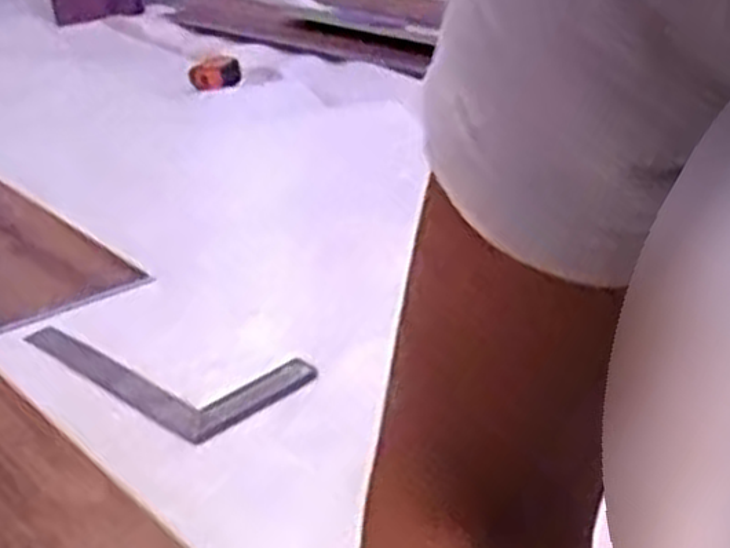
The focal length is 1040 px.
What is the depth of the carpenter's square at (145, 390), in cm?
90.9
